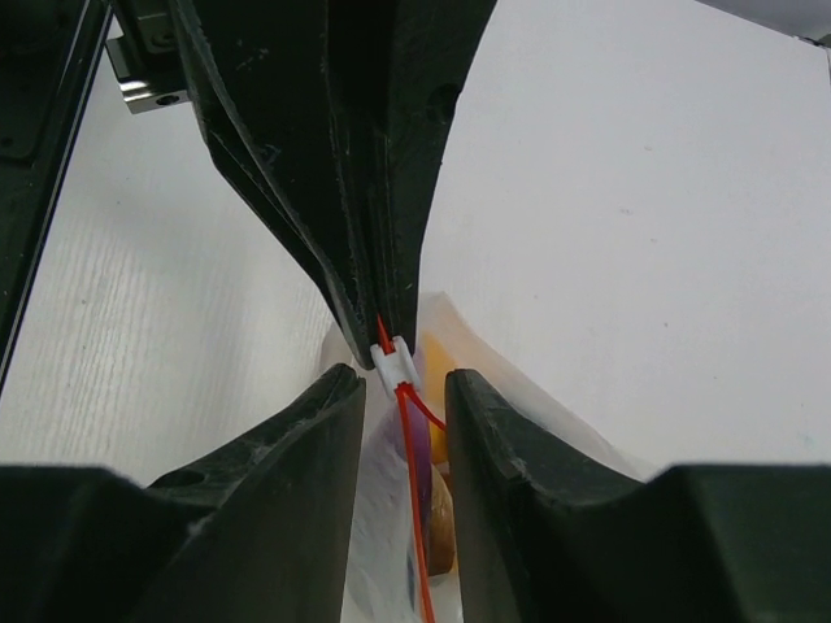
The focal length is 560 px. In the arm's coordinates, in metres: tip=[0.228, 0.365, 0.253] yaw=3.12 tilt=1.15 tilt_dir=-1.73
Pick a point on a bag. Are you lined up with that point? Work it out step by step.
Bag: at (381, 584)
Where the gripper would land if lowered vertically: (402, 377)
Error right in the picture ~ 0.057 m (as if seen from straight overhead; perspective puts the point's pixel left of the landing spot)
Error up in the picture ~ -0.101 m
Picture right, in the arm's axes = (cos(yaw), sin(yaw)) = (cos(3.12), sin(3.12)) = (-1.000, 0.022)
Picture up, in the arm's axes = (-sin(yaw), cos(yaw)) = (-0.022, -1.000)
Move = error right * picture right + error up * picture up = 0.057 * (-1.000, 0.022) + (-0.101) * (-0.022, -1.000) = (-0.055, 0.102) m
Target = tip + move = (0.228, 0.365) + (-0.055, 0.102) = (0.173, 0.467) m
Distance to move = sqrt((-0.055)**2 + 0.102**2) = 0.116 m
Lined up (within 0.02 m)? 0.116 >= 0.02, so no
